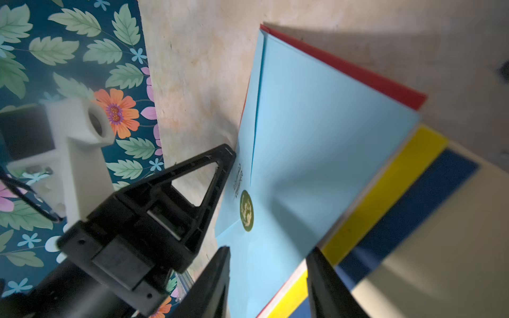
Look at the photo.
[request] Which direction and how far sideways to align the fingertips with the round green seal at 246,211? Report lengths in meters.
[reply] Close to 0.015 meters left.
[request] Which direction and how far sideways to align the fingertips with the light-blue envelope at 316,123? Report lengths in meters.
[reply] Close to 0.026 meters right.
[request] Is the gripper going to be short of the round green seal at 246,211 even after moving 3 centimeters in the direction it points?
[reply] Yep
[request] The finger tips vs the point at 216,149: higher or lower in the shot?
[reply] In the shot, the finger tips appear lower than the point at 216,149.
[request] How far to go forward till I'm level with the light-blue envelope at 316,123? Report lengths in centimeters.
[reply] Close to 2.4 centimeters.
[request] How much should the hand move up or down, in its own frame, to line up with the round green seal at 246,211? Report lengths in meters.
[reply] Go 0.027 meters down.
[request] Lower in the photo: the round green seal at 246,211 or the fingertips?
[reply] In the photo, the fingertips appear lower than the round green seal at 246,211.
